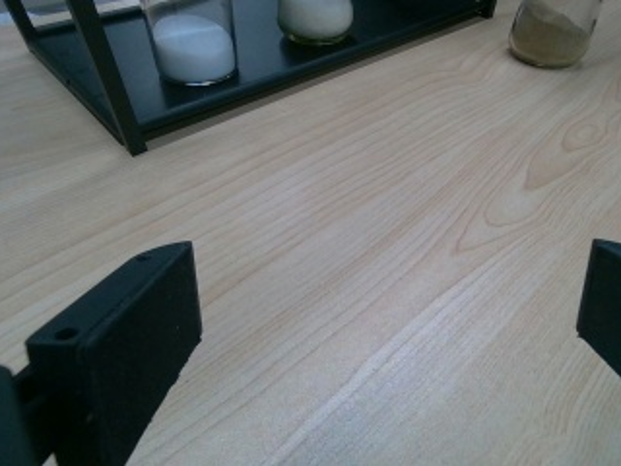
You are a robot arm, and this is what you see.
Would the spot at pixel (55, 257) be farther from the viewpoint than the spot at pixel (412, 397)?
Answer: yes
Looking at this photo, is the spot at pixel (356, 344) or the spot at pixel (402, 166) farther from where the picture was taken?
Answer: the spot at pixel (402, 166)
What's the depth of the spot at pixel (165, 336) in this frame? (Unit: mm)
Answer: 85 millimeters
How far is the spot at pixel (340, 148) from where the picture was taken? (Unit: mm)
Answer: 265 millimeters
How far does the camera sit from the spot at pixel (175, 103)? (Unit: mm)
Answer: 286 millimeters
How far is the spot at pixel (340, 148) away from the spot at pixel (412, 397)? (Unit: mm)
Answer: 160 millimeters
